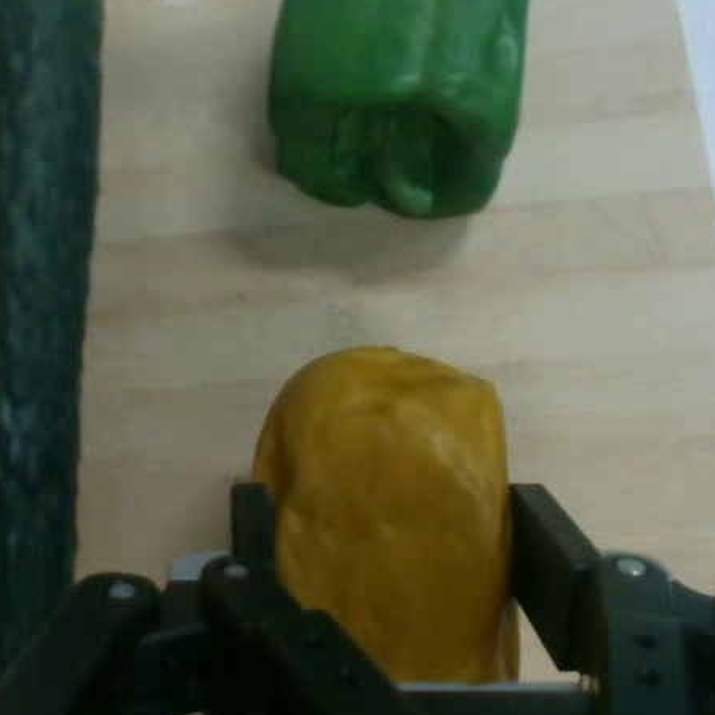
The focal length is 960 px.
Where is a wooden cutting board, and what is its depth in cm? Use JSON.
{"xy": [207, 323], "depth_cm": 28.8}
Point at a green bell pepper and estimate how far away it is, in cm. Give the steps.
Position in the image: (397, 82)
Opposite edges: (271, 76), (521, 98)
Apparent size = √((521 - 271)² + (98 - 76)²) = 251 px
True size ≈ 6.1 cm
Distance = focal length × true size / apparent size = 960 × 6.1 / 251 = 23.3 cm
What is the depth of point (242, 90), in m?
0.307
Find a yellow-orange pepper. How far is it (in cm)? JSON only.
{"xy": [389, 506], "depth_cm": 16.5}
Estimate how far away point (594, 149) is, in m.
0.289
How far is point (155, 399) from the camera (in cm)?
28.4
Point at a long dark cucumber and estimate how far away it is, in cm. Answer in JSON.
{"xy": [21, 338], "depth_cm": 25.5}
